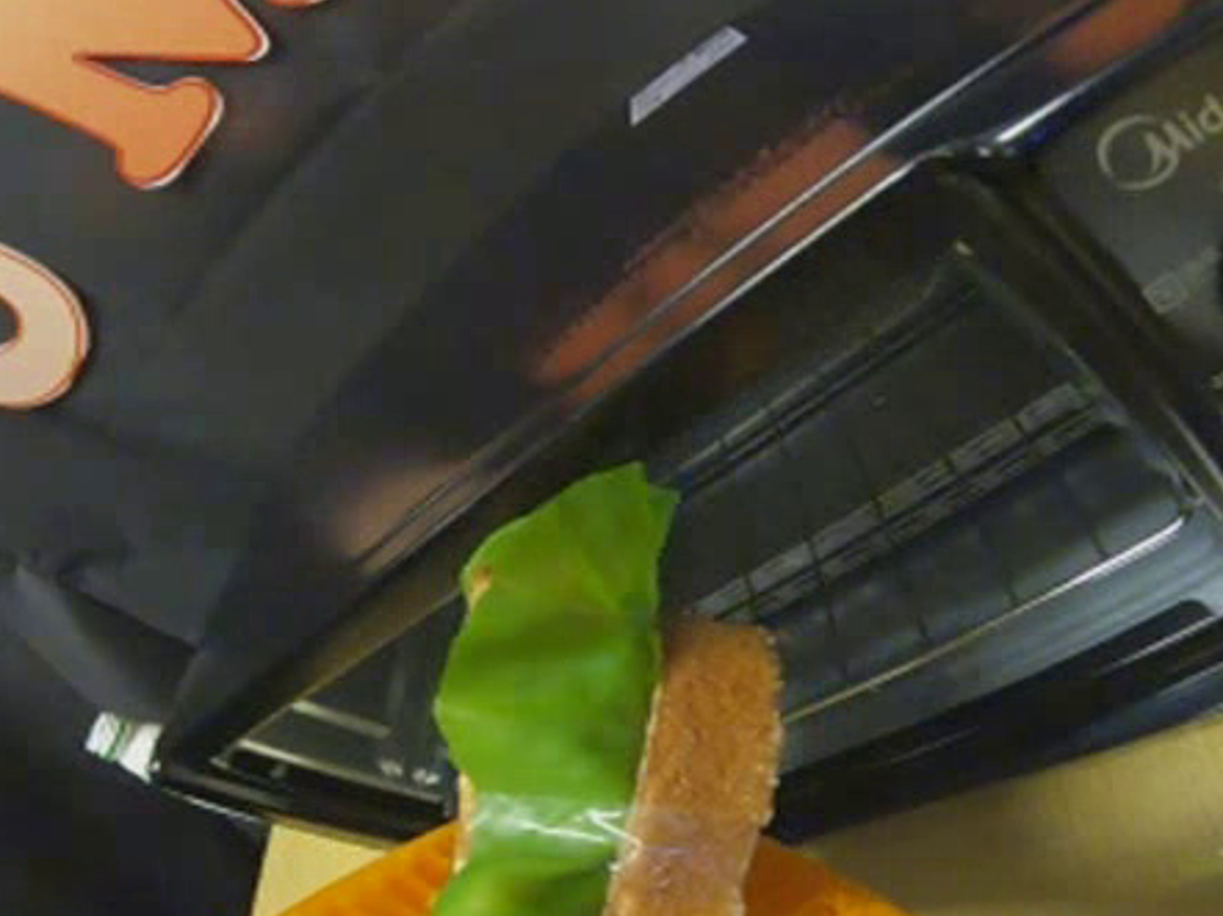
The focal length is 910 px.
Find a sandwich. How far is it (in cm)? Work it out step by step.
Pixel: (601, 693)
Endpoints: (459, 771), (770, 802)
Apparent span = sqrt((770 - 459)**2 + (802 - 771)**2) = 313 px
Physical span ~ 3.7 cm
Distance = focal length * physical span / apparent span = 910 * 3.7 / 313 = 10.8 cm
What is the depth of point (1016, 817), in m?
0.224
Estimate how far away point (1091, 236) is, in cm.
10.1
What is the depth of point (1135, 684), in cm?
19.3
